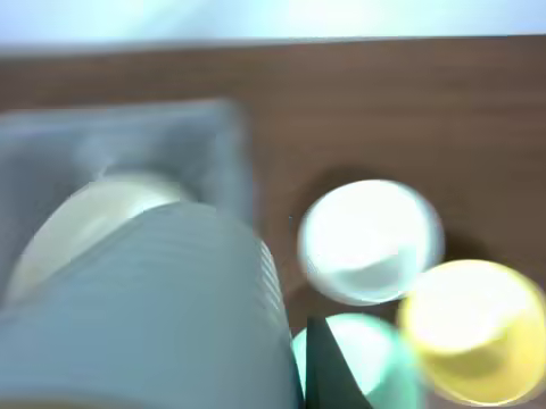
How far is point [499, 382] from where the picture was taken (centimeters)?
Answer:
From the viewpoint of this photo, point [499, 382] is 32.4 cm away.
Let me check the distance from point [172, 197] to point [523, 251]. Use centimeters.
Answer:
In the real scene, point [172, 197] and point [523, 251] are separated by 38.0 cm, point to point.
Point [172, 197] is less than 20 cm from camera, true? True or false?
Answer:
False
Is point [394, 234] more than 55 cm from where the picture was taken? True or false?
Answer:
False
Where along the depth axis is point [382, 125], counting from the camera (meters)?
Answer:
Point [382, 125] sits 0.437 m from the camera.
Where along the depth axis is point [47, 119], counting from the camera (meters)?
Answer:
The distance between the lens and point [47, 119] is 0.382 m.
